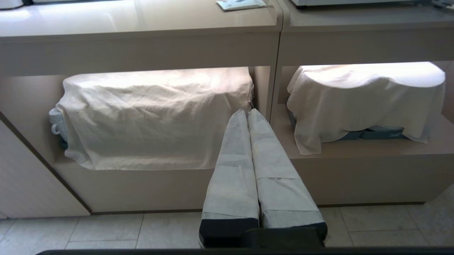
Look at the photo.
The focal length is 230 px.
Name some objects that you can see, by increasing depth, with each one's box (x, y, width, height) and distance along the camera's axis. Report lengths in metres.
1. beige cloth: [287, 62, 158, 93]; 0.834 m
2. beige cloth: [56, 67, 197, 103]; 0.861 m
3. dark blue bin: [360, 129, 48, 11]; 0.935 m

